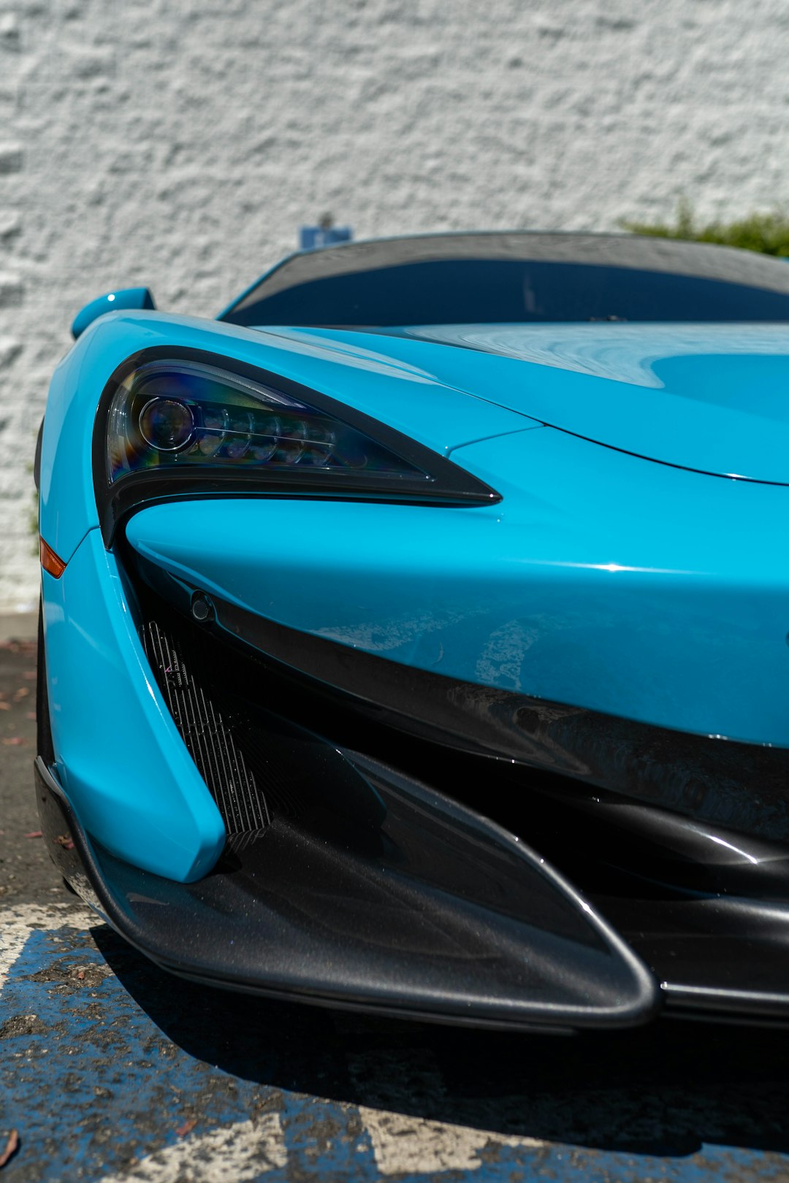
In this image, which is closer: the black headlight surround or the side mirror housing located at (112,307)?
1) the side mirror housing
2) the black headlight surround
2
